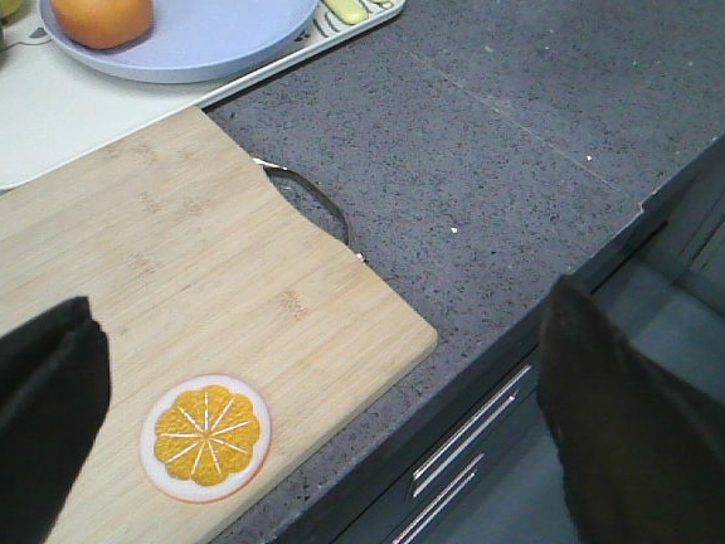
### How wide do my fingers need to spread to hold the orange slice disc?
0.058 metres.

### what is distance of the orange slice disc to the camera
0.280 metres.

